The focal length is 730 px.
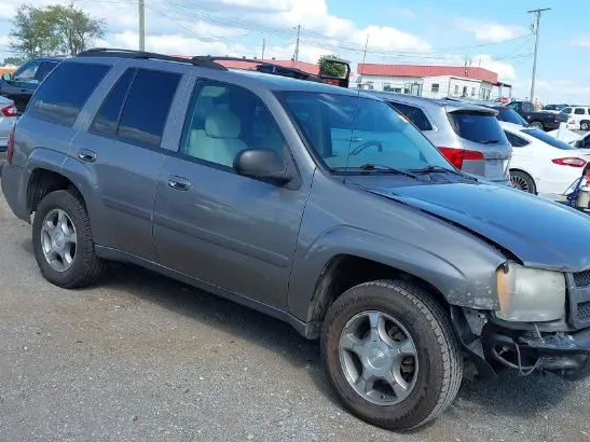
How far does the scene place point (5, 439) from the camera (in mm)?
3503

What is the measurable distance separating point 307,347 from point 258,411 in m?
1.08

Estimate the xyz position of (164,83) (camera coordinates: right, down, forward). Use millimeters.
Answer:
(-934, -984, 5196)

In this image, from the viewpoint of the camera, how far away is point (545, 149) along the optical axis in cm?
1204

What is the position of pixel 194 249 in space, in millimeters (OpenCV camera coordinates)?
(-651, 185, 4708)

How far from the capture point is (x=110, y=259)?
547 centimetres

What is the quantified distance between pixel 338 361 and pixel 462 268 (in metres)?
0.92

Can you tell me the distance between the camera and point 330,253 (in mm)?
4021

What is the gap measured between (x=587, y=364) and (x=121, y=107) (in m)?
3.61

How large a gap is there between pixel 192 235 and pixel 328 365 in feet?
4.18

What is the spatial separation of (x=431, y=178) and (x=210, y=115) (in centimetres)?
153

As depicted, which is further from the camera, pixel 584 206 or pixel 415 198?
pixel 584 206

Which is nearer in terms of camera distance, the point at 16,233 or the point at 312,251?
the point at 312,251

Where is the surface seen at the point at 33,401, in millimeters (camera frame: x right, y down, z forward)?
(-1407, 974, 3901)

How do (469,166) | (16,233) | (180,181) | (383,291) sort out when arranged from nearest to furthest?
(383,291)
(180,181)
(16,233)
(469,166)

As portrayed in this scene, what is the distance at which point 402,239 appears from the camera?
12.4ft

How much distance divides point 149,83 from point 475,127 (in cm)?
537

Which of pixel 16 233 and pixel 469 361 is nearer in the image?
pixel 469 361

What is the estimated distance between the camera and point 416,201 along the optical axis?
4.05 metres

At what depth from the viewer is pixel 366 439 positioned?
378 centimetres

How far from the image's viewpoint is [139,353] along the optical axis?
4.66 m

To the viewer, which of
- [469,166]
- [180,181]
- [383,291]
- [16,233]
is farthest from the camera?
[469,166]

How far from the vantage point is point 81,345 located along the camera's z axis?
471 cm
